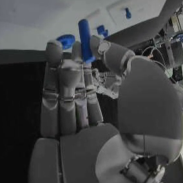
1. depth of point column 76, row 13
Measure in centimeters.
14
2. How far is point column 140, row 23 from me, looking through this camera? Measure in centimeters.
25
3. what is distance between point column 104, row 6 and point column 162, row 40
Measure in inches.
50
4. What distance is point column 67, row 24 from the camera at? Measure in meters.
0.17
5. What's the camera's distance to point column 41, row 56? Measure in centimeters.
30
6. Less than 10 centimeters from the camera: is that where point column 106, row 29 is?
No.
